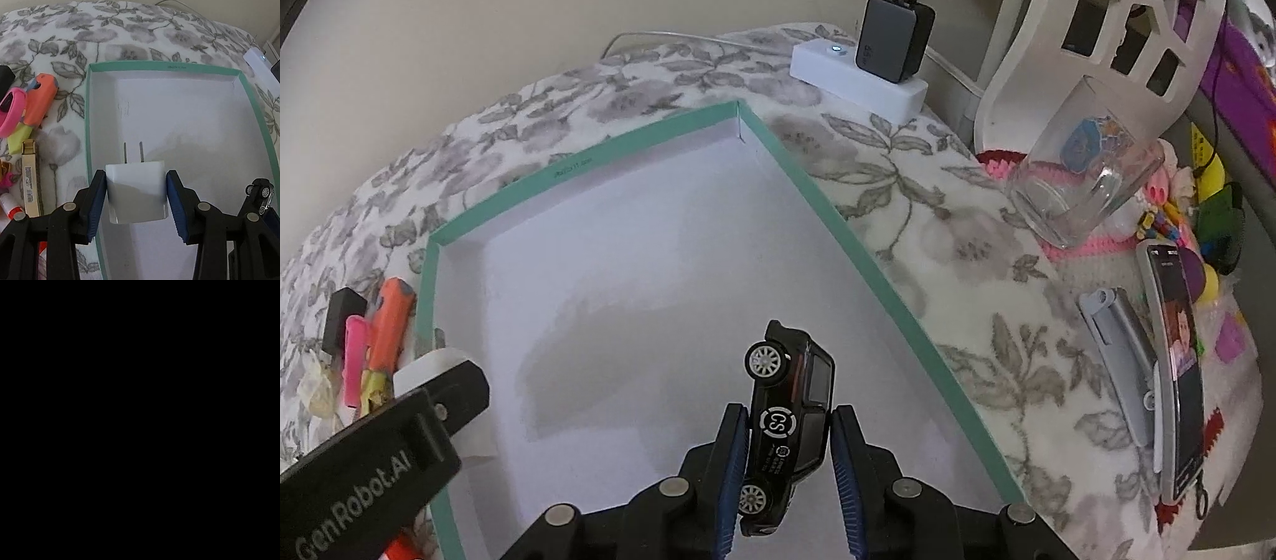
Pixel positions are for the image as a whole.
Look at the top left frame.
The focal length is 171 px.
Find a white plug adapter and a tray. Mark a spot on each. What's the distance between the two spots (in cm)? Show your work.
White plug adapter: at (137, 194), depth: about 10.6 cm
Tray: at (87, 118), depth: about 16.6 cm
Offset in the image plane: about 7.3 cm
Depth offset = 16.6 - 10.6 = 6.0 cm
Straight-line distance = sqrt(offset in the image plane^2 + depth offset^2) = sqrt(7.3^2 + 6.0^2) = 9.4 cm
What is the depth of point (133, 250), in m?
0.139
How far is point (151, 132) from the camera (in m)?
0.190
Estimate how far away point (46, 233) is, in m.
0.062
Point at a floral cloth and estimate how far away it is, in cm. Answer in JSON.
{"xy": [58, 24], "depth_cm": 25.5}
